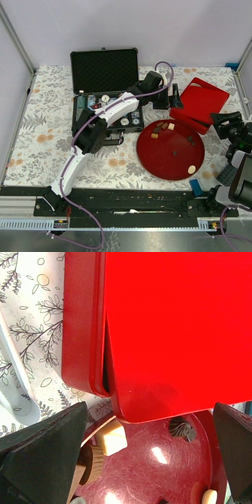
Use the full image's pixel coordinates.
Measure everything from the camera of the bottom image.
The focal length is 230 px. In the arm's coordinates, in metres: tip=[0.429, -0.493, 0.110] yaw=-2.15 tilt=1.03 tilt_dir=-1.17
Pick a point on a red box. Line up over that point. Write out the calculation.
Red box: pixel (80, 315)
Spot straight below the gripper: (142, 407)
Error right in the image ≈ -0.024 m
Error up in the image ≈ 0.064 m
Image right, in the arm's axes = (cos(yaw), sin(yaw)) = (cos(-2.15), sin(-2.15)) = (-0.547, -0.837)
Image up, in the arm's axes = (-sin(yaw), cos(yaw)) = (0.837, -0.547)
Move = error right · image right + error up · image up = -0.024 · (-0.547, -0.837) + 0.064 · (0.837, -0.547) = (0.067, -0.015) m
Target = tip + move = (0.429, -0.493) + (0.067, -0.015) = (0.496, -0.508) m
Distance to move = √(0.067² + (-0.015)²) = 0.069 m
Lined up before moving (within 0.02 m)? 0.069 ≥ 0.02, so no
